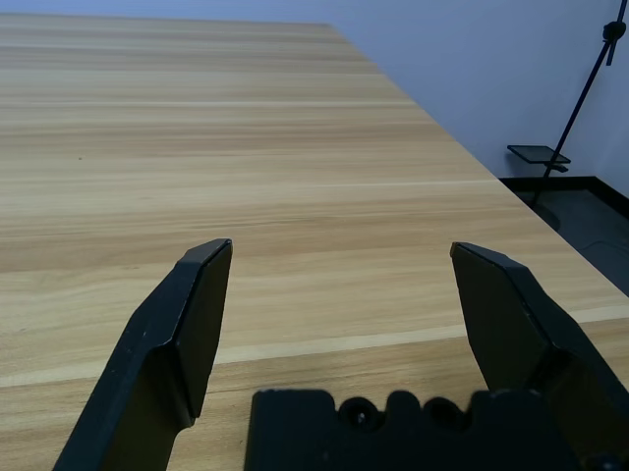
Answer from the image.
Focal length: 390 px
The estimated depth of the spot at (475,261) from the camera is 11 centimeters.
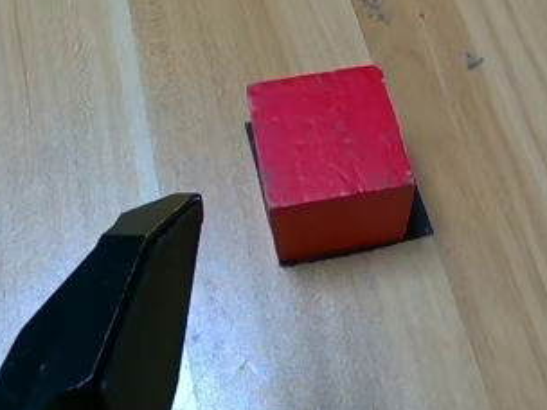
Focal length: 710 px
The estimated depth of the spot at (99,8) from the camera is 27 centimeters.
